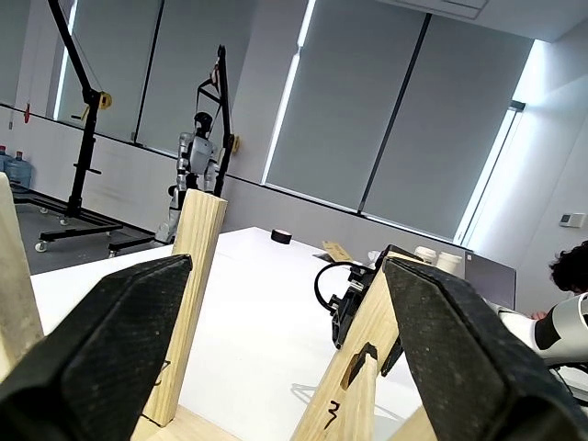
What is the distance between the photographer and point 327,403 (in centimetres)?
22.7

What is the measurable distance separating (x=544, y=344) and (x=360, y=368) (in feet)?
0.975

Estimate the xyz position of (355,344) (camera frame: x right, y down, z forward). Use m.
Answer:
(0.048, 0.082, 0.219)

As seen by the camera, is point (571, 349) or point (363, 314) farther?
point (571, 349)

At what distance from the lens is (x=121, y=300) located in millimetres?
61

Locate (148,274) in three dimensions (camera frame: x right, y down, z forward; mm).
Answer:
(-38, 9, 72)

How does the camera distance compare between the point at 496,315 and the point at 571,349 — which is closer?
the point at 496,315

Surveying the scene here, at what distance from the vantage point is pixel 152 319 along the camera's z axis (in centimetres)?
7.3

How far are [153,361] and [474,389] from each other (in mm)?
74

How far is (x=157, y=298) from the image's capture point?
0.076 metres

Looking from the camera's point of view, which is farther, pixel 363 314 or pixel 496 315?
pixel 363 314

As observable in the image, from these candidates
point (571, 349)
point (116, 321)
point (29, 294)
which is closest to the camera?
point (116, 321)

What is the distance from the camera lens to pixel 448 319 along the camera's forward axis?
6.3cm

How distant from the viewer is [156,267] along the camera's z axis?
78 mm

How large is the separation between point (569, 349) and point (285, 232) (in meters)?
1.044

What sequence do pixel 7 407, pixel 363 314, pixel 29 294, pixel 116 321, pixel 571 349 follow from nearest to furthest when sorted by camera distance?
pixel 7 407 < pixel 116 321 < pixel 29 294 < pixel 363 314 < pixel 571 349

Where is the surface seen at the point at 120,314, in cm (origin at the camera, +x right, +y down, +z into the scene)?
(-3.7, 1.6, 6.0)

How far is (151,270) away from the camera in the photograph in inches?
2.93

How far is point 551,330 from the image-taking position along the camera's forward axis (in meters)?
0.339

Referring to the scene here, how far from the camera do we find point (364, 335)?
8.55 inches

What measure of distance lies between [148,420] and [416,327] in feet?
0.890
